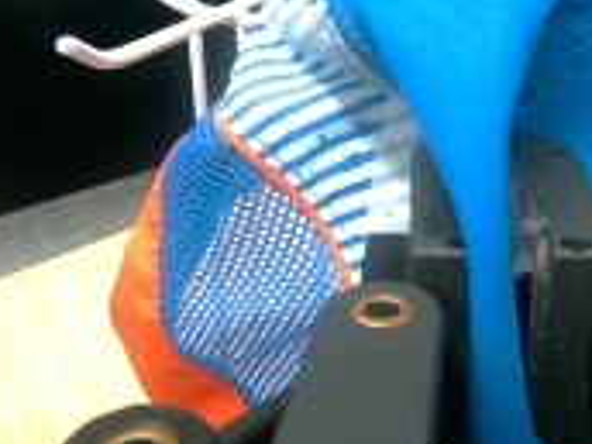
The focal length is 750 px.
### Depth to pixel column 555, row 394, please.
about 8.1 cm

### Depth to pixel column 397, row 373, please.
about 6.3 cm

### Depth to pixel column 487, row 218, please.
about 8.2 cm

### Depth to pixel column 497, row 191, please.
about 8.3 cm

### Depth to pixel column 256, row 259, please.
about 14.1 cm

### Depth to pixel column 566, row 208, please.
about 8.4 cm

